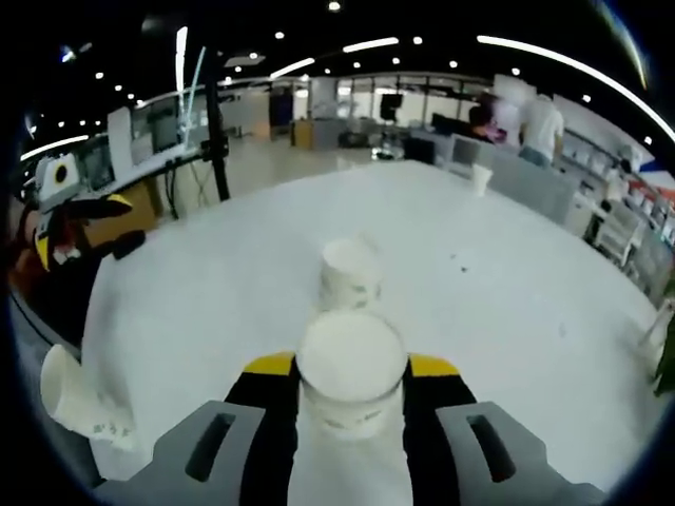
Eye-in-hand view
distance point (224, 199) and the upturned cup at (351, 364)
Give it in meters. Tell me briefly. The upturned cup at (351, 364) lies at a distance from point (224, 199) of about 0.69 metres.
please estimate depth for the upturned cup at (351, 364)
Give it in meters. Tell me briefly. From the lens, the upturned cup at (351, 364) is about 0.09 metres away.
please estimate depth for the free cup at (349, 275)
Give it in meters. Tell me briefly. The free cup at (349, 275) is at a depth of 0.19 metres.
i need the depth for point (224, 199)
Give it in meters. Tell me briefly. In this image, the depth of point (224, 199) is roughly 0.61 metres.
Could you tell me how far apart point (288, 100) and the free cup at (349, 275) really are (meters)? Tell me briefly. Straight-line distance, point (288, 100) to the free cup at (349, 275): 6.02 metres.
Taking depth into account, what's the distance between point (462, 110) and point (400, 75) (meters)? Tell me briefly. Measured point to point, point (462, 110) and point (400, 75) are 1.68 metres apart.
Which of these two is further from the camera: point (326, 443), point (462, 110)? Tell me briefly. As for point (326, 443) and point (462, 110), the farther away is point (462, 110).
